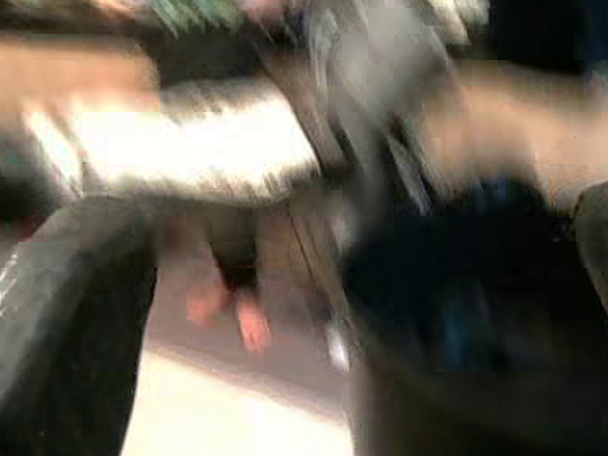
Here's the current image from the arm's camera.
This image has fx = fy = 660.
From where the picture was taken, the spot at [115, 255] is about 3.2in away.
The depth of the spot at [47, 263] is 2.9in.
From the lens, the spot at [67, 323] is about 2.6in away.
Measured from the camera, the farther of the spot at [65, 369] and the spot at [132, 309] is the spot at [132, 309].
